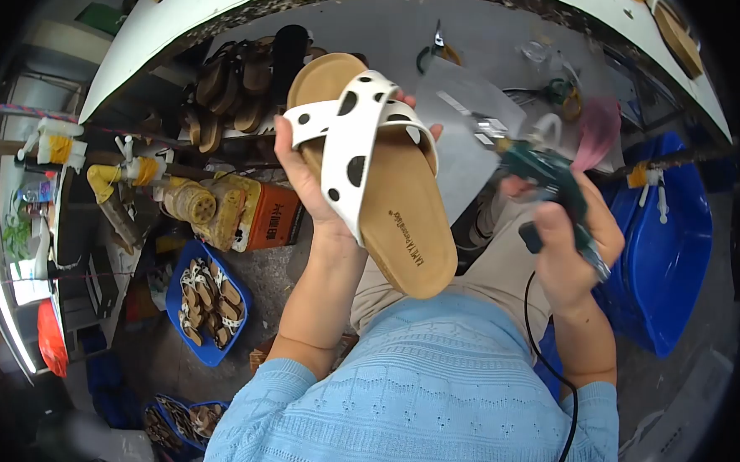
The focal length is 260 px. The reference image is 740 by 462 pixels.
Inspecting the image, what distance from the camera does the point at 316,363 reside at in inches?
11.50

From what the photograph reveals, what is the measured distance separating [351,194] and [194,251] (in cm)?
126.0

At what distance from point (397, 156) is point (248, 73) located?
0.50 meters

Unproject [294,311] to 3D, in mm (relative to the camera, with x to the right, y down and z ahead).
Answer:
(-95, 101, 305)

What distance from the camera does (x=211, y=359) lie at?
1086 millimetres

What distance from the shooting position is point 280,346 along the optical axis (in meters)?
0.31

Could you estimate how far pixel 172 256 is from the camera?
116.1cm

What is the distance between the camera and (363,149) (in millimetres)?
168

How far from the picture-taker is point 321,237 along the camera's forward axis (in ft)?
0.78

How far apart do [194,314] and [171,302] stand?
255 mm

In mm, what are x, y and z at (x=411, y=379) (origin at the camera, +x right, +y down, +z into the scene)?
(37, 127, 193)

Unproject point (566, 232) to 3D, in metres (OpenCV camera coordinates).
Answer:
(0.114, -0.001, 0.117)

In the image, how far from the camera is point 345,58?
0.661ft

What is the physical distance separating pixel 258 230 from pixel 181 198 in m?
0.28

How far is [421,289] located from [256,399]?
0.19 metres

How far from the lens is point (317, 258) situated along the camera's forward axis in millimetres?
250

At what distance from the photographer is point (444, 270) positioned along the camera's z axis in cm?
23.1
